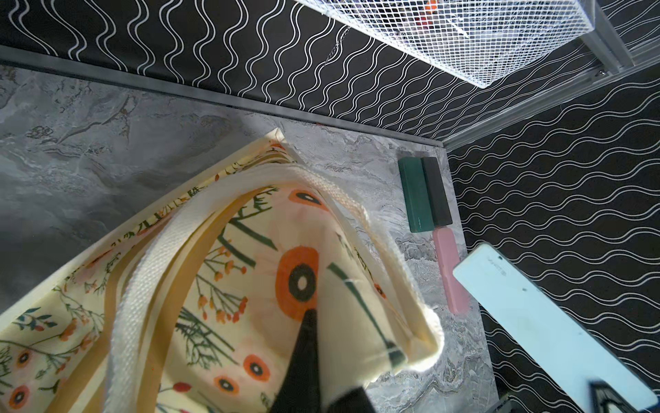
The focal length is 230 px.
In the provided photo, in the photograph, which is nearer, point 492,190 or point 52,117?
point 52,117

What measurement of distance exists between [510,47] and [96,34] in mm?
535

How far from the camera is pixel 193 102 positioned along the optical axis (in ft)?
1.336

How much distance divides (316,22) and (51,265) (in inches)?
18.40

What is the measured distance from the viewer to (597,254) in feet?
1.746

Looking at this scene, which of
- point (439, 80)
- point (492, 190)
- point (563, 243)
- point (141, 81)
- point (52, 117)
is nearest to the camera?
point (52, 117)

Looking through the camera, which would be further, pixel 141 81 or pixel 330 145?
pixel 330 145

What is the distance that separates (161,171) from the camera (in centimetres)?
36.2

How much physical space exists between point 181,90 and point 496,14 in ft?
1.503

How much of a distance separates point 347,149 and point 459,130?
45.5 centimetres

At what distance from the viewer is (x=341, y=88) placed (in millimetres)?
499

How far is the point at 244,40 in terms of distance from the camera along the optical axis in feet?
1.205

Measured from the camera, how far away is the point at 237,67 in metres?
0.412

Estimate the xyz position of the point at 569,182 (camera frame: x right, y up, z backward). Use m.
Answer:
(0.608, 0.034, -0.576)

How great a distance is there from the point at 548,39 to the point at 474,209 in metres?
0.619

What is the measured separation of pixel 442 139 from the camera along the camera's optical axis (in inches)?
32.28

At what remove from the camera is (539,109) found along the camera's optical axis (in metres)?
0.625

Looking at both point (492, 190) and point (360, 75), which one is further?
point (492, 190)

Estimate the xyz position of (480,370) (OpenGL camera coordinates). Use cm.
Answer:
(42.4, -44.5, -63.2)

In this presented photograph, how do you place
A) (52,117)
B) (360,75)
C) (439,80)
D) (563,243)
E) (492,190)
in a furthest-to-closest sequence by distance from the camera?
(492,190) → (563,243) → (439,80) → (360,75) → (52,117)

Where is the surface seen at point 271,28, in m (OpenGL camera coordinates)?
(-0.083, 0.242, -0.354)

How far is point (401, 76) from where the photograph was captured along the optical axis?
19.23 inches

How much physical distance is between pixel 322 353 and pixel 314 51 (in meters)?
0.437
